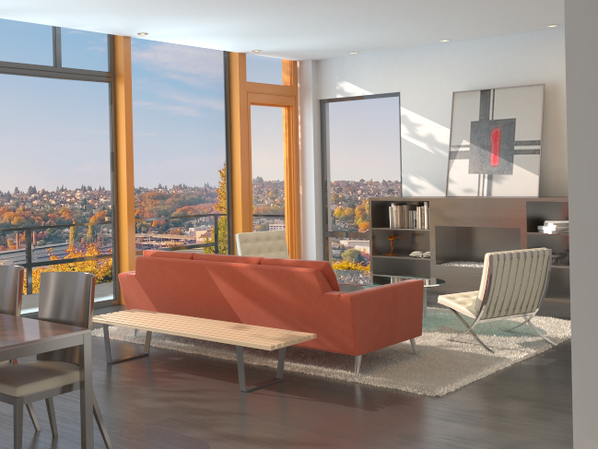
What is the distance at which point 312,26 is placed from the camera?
9.07m

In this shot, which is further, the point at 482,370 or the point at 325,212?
the point at 325,212

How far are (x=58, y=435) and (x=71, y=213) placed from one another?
4.67 m

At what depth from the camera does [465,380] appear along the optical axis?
19.1 feet

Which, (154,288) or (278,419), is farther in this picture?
(154,288)

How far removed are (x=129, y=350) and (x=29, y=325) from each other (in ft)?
9.01

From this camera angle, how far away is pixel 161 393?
225 inches

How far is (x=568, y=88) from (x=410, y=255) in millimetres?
6827

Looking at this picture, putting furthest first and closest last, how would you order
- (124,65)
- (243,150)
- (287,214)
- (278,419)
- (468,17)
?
(287,214) > (243,150) > (124,65) > (468,17) > (278,419)

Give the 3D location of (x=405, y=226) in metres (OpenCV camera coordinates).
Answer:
(1.36, 0.02, 10.45)

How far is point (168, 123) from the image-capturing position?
1023 cm

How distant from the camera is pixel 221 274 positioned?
258 inches

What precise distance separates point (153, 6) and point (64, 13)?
953 mm

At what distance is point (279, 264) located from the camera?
246 inches

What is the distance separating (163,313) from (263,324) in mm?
941

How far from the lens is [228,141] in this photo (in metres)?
11.0

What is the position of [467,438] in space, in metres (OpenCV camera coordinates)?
(0.94, 1.19, 4.66)

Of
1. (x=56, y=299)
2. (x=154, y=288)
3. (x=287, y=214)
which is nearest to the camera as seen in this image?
(x=56, y=299)

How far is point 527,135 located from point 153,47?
15.3ft

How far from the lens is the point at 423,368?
20.2ft

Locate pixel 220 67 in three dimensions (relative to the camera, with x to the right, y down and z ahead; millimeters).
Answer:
(-1060, -2117, 10926)

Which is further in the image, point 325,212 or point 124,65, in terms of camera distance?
point 325,212

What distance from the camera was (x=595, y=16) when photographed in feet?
12.2
